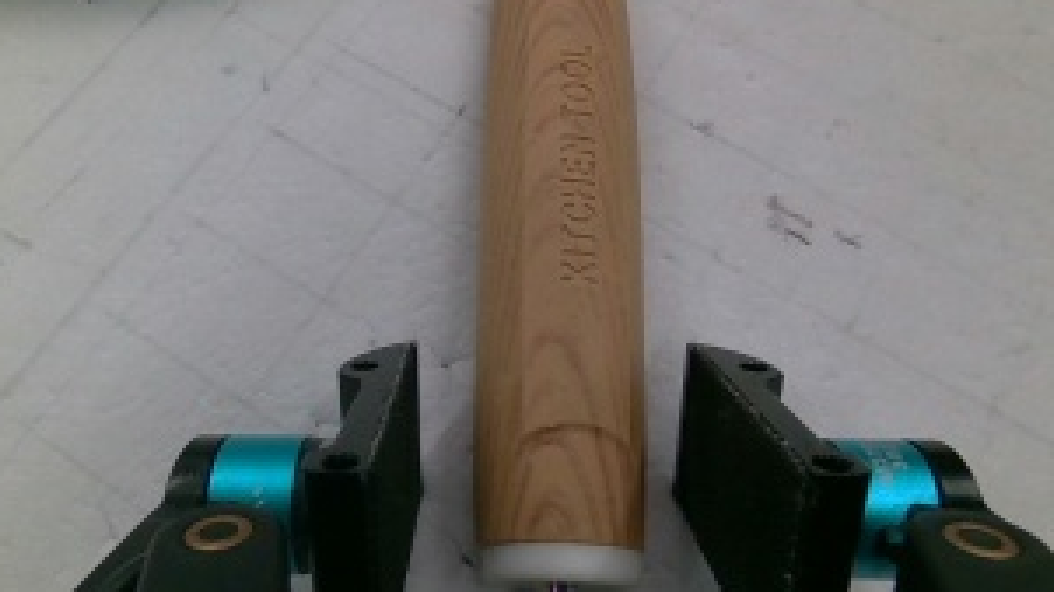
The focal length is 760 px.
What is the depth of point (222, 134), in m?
0.124
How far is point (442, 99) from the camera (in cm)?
12.7
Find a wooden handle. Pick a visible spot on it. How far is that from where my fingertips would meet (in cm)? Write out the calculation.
Where the fingertips would meet: pixel (544, 421), depth ≈ 11.4 cm
Wooden handle: pixel (558, 387), depth ≈ 9.3 cm
Forward = object depth − fingertip depth = 9.3 − 11.4 = -2.1 cm
Right of the fingertips ≈ 0.0 cm
Down from the fingertips ≈ -0.6 cm
Distance = √(forward² + right² + down²) = √((-2.1)² + 0.0² + (-0.6)²) = 2.2 cm
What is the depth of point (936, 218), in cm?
12.3
